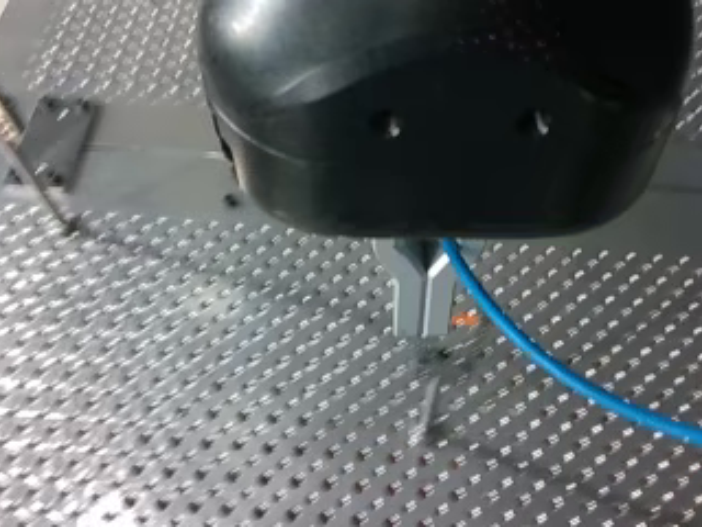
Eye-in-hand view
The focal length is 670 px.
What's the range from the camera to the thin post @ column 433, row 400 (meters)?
0.377
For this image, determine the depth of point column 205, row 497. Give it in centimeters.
41.1
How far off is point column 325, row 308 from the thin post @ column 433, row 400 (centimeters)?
13.0
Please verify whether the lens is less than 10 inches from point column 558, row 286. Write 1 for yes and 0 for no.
0
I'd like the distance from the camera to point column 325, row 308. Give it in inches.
18.9
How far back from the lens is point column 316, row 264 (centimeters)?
50.0
